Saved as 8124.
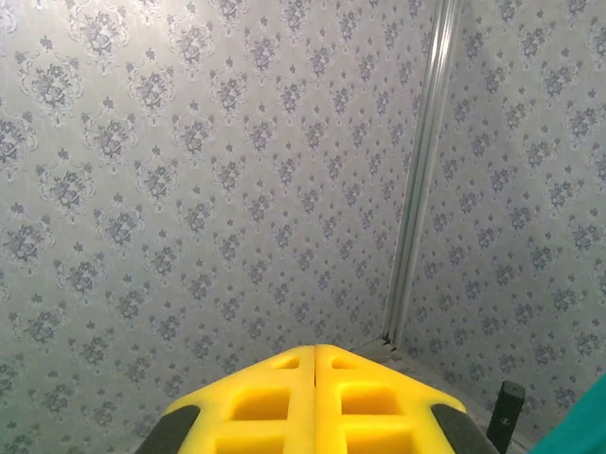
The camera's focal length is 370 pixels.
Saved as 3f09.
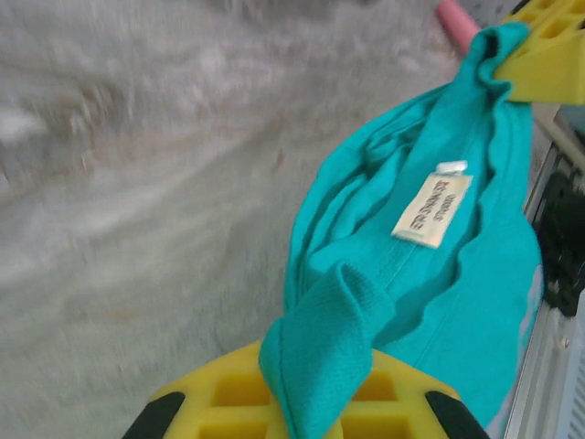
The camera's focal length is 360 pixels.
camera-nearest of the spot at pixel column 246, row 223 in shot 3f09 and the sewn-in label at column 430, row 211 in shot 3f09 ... The sewn-in label at column 430, row 211 in shot 3f09.
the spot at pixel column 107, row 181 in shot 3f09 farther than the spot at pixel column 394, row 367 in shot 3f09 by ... 121mm.
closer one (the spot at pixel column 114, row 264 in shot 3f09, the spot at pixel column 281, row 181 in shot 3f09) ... The spot at pixel column 114, row 264 in shot 3f09.
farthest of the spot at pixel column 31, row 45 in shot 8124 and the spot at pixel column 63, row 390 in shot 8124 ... The spot at pixel column 63, row 390 in shot 8124.
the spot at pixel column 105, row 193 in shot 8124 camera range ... 515mm.
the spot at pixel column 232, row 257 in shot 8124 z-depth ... 676mm.
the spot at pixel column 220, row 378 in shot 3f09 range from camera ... 68mm.
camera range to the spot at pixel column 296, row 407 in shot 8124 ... 63mm.
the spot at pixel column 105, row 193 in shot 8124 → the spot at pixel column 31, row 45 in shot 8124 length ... 189mm.
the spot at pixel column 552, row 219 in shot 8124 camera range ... 696mm.
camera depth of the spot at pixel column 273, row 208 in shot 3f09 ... 235mm.
